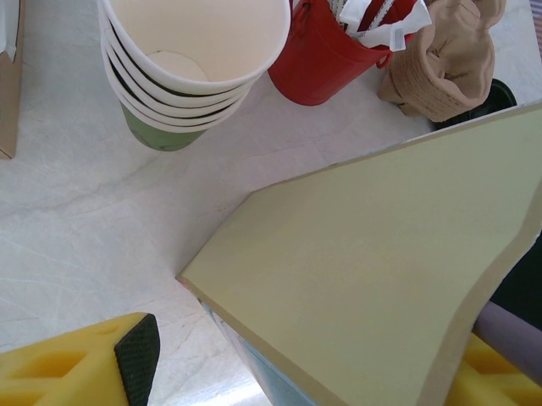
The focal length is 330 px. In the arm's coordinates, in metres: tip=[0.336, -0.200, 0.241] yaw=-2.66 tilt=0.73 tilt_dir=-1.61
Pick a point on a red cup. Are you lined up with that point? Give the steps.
Red cup: at (320, 59)
Spot straight below the gripper: (165, 281)
Error right in the image ≈ 0.112 m
Error up in the image ≈ 0.191 m
Image right, in the arm's axes = (cos(yaw), sin(yaw)) = (cos(-2.66), sin(-2.66)) = (-0.886, -0.463)
Image up, in the arm's axes = (-sin(yaw), cos(yaw)) = (0.463, -0.886)
Move = error right × image right + error up × image up = 0.112 × (-0.886, -0.463) + 0.191 × (0.463, -0.886) = (-0.011, -0.221) m
Target = tip + move = (0.336, -0.200) + (-0.011, -0.221) = (0.325, -0.421) m
Length of the move = √((-0.011)² + (-0.221)²) = 0.221 m
Lined up (within 0.02 m)? 0.221 ≥ 0.02, so no
